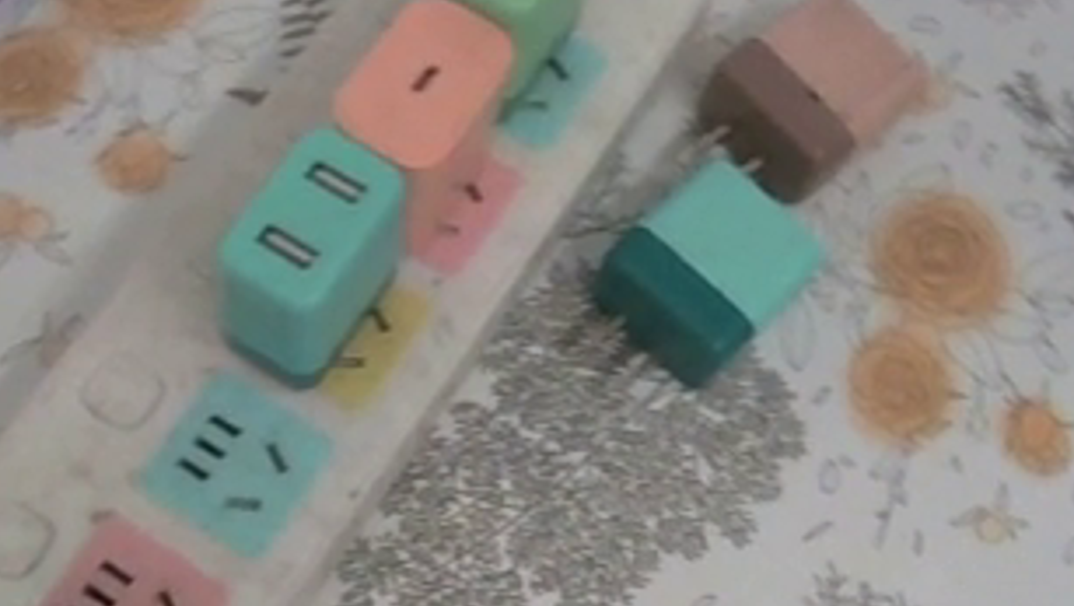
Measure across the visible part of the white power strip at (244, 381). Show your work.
True size ~ 8.0 cm
Endpoints: (114, 288), (387, 484)
Apparent size = sqrt((387 - 114)**2 + (484 - 288)**2) = 336 px
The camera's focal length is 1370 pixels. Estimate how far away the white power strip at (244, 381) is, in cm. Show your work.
Distance = focal length * true size / apparent size = 1370 * 8.0 / 336 = 32.6 cm
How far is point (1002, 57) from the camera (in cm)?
39.7
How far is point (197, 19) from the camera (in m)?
0.38
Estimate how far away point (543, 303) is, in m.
0.36
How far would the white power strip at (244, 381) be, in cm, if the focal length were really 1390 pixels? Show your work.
Distance = focal length * true size / apparent size = 1390 * 8.0 / 336 = 33.1 cm
